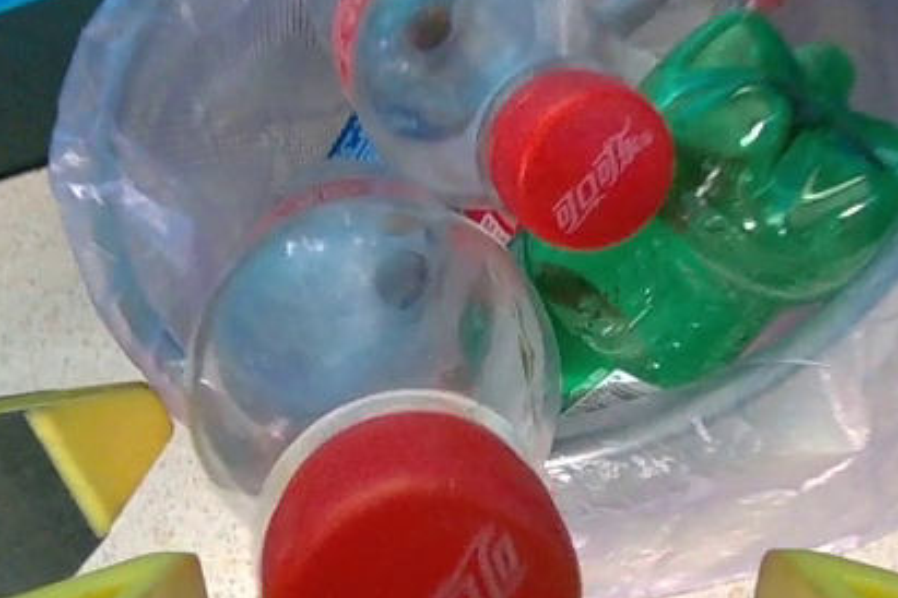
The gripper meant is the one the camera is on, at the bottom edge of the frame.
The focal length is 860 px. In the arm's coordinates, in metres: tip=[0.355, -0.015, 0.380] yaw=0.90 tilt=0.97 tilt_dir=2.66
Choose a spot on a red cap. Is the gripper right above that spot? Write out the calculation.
Red cap: at (422, 568)
Going straight down, the gripper lands at: (479, 594)
Error right in the image ~ 0.001 m
Error up in the image ~ -0.001 m
Image right, in the arm's axes = (cos(yaw), sin(yaw)) = (cos(0.90), sin(0.90)) = (0.622, 0.783)
Image up, in the arm's axes = (-sin(yaw), cos(yaw)) = (-0.783, 0.622)
Move = error right * image right + error up * image up = 0.001 * (0.622, 0.783) + (-0.001) * (-0.783, 0.622) = (0.001, 0.000) m
Goal = tip + move = (0.355, -0.015) + (0.001, 0.000) = (0.356, -0.015) m
Distance to move = sqrt(0.001**2 + 0.000**2) = 0.001 m
Lined up (within 0.02 m)? 0.001 < 0.02, so yes
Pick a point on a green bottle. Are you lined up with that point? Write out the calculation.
Green bottle: at (796, 186)
Going straight down, the gripper lands at: (479, 594)
Error right in the image ~ 0.050 m
Error up in the image ~ 0.079 m
Image right, in the arm's axes = (cos(yaw), sin(yaw)) = (cos(0.90), sin(0.90)) = (0.622, 0.783)
Image up, in the arm's axes = (-sin(yaw), cos(yaw)) = (-0.783, 0.622)
Move = error right * image right + error up * image up = 0.050 * (0.622, 0.783) + 0.079 * (-0.783, 0.622) = (-0.031, 0.088) m
Goal = tip + move = (0.355, -0.015) + (-0.031, 0.088) = (0.324, 0.073) m
Distance to move = sqrt((-0.031)**2 + 0.088**2) = 0.093 m
Lined up (within 0.02 m)? 0.093 >= 0.02, so no
